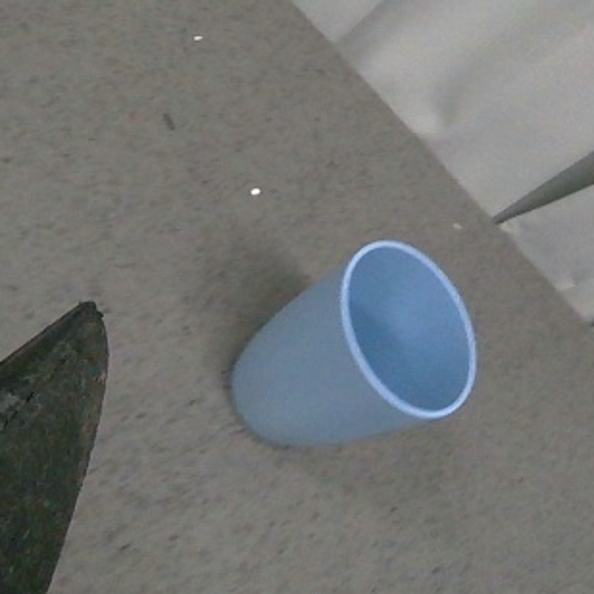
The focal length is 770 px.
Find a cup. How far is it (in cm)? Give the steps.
Pixel: (393, 337)
Edges: (262, 439), (457, 292)
Span in pixels = sqrt((457 - 262)^2 + (439 - 292)^2) = 244 px
Actual span: about 11.6 cm
Depth = focal length * actual span / span in pixels = 770 * 11.6 / 244 = 36.6 cm
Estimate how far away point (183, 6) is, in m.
0.49
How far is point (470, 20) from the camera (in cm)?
54.5
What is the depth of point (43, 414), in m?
0.08
